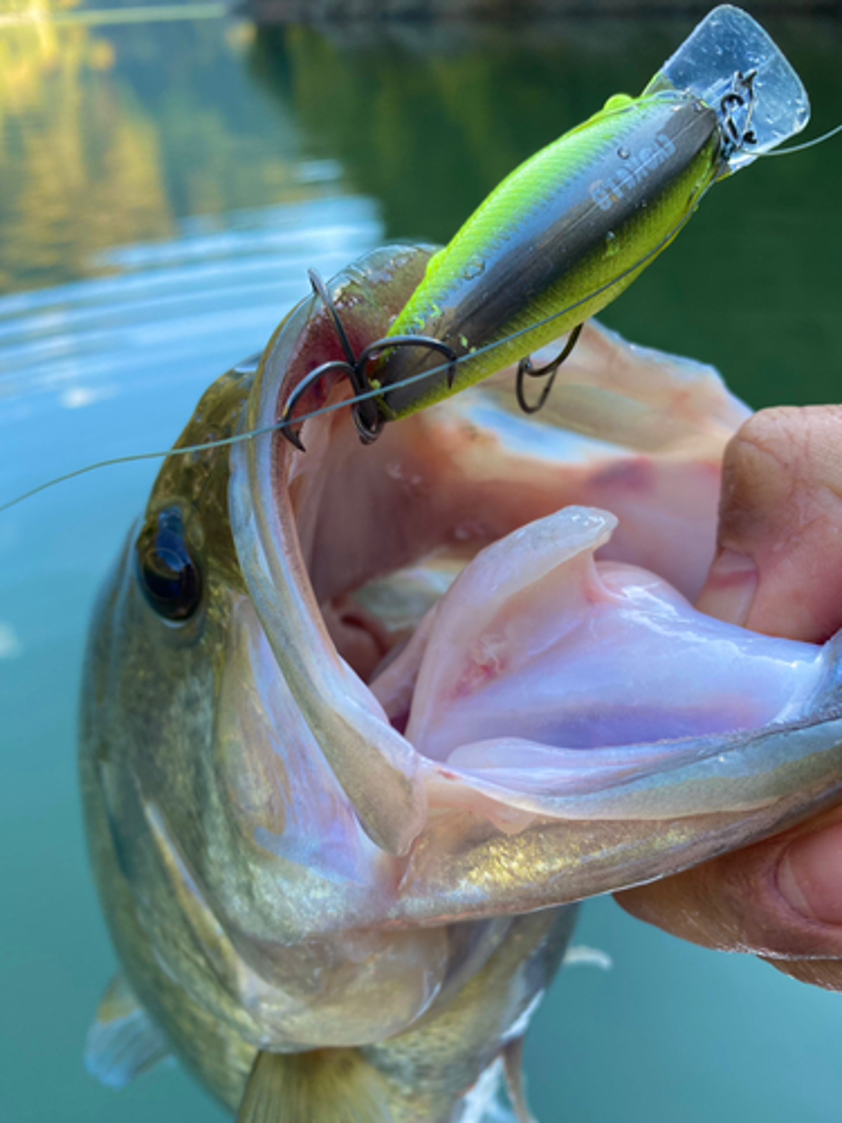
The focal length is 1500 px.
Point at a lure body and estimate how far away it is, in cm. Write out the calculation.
Pixel: (555, 239)
Endpoints: (385, 396), (708, 108)
Size in pixels = √((708 − 385)² + (396 − 108)²) = 433 px
Actual size ≈ 5.0 cm
Depth = focal length × actual size ÷ size in pixels = 1500 × 5.0 ÷ 433 = 17.3 cm
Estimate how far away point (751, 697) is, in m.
0.20
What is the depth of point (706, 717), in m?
0.20
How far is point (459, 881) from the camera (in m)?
0.20
